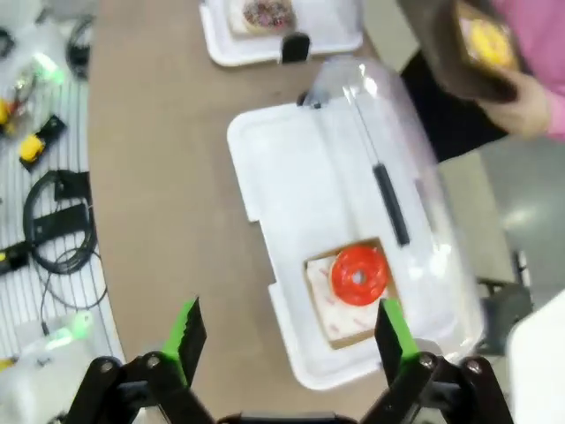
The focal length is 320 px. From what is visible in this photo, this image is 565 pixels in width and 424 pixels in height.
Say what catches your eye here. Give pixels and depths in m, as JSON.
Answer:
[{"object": "red donut", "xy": [358, 275], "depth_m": 0.474}]

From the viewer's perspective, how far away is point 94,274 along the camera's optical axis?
0.590 meters

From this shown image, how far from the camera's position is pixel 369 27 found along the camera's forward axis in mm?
1682

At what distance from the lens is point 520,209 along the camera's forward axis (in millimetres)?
1662

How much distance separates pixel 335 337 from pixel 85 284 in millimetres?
520

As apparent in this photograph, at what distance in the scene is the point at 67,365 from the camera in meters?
0.449

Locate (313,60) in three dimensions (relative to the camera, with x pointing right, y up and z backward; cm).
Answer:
(6.0, 31.1, -56.9)

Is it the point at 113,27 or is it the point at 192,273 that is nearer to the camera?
the point at 192,273

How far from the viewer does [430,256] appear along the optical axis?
0.327 m

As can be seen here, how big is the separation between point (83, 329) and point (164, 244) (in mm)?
309

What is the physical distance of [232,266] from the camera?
48.5 cm

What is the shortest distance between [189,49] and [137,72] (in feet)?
0.367

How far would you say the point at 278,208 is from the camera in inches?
19.80

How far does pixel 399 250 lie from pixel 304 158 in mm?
223

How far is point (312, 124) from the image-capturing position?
0.534 m

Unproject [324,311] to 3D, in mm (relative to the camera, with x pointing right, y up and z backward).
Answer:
(64, -141, -477)

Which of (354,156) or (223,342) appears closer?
(223,342)

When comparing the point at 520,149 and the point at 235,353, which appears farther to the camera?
the point at 520,149
